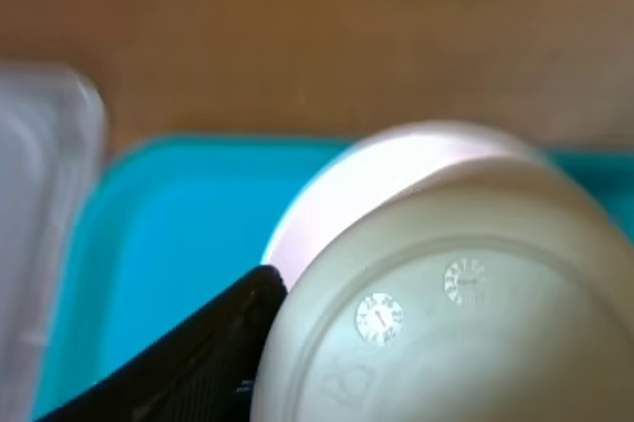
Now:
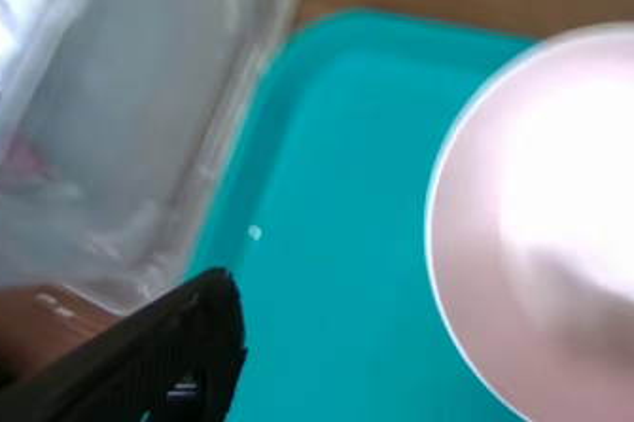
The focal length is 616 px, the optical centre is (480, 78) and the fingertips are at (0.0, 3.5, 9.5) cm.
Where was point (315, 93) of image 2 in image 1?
[135, 229]
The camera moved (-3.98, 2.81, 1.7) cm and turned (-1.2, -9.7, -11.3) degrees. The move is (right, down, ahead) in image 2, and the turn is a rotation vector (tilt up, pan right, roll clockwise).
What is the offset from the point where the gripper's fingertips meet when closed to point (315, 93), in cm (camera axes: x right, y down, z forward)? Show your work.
Same point in image 1: (135, 229)
Lens distortion: small
Without the rotation = (135, 229) rotated by (1.2, 9.7, 11.3) degrees = (243, 149)
Disparity in x = 243 - 315 = -72 px
Pixels from centre = 243 - 480 = -237 px
Depth = (focal length * move right - pixels from centre * move ahead) / disparity = (616 * (-3.98) - (-237) * 1.7) / (-72) = (-2451.68 - (-402.9)) / (-72) = -2048.78 / (-72) = 28.5 cm
Right of the camera = (x - centre x) * depth / focal length = (315 - 480) * 28.5 / 616 = -7.6 cm
Down from the camera = (y - centre y) * depth / focal length = (93 - 78) * 28.5 / 616 = 0.7 cm
Offset = (right, down, depth) - fingertips = (-7.6, 0.7, 28.5) - (0.0, 3.5, 9.5) = (-7.6, -2.8, 19.0) cm
Between the fingers? no
